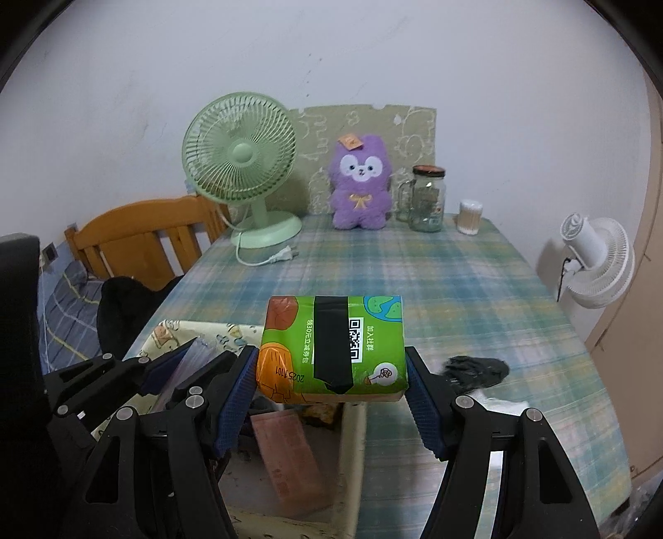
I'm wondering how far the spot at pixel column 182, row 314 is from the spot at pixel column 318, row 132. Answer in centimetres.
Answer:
49.6 centimetres
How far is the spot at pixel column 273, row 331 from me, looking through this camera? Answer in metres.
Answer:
0.125 metres, roughly.
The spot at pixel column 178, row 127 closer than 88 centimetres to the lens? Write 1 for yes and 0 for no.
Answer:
1
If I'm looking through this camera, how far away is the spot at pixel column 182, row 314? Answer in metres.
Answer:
Roughly 0.373 metres.
